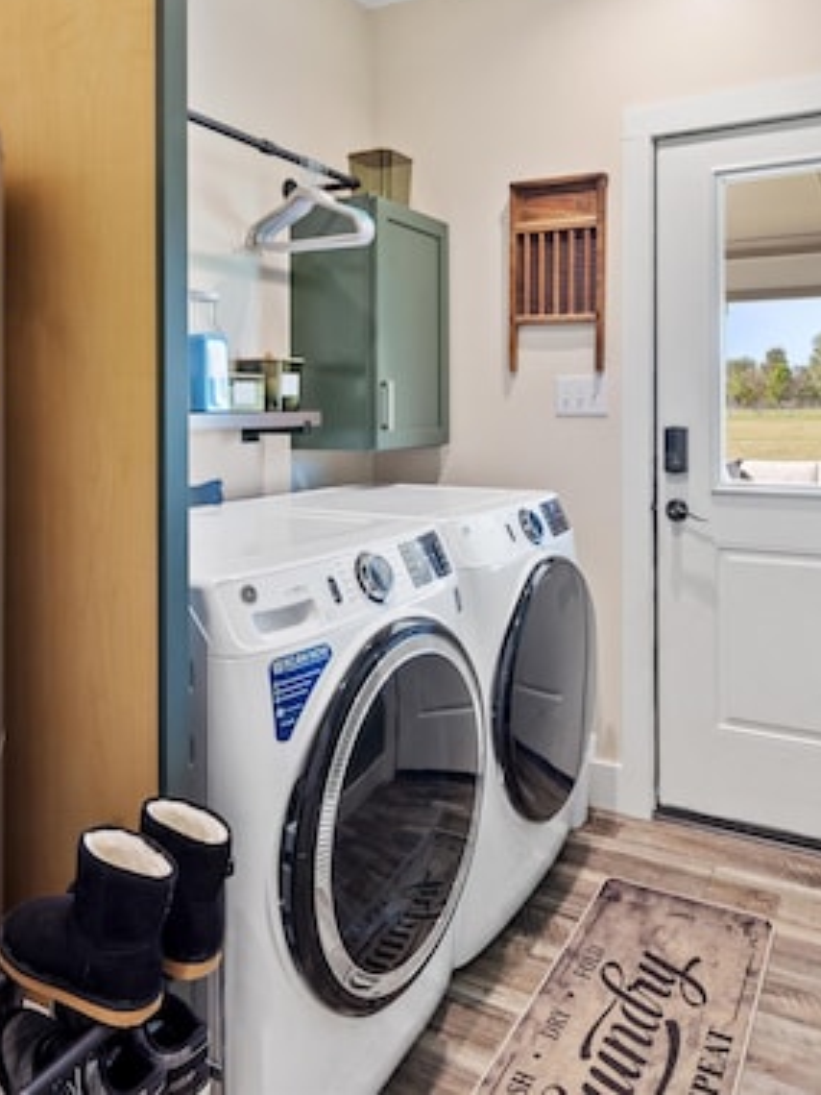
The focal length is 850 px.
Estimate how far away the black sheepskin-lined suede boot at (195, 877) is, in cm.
92.5
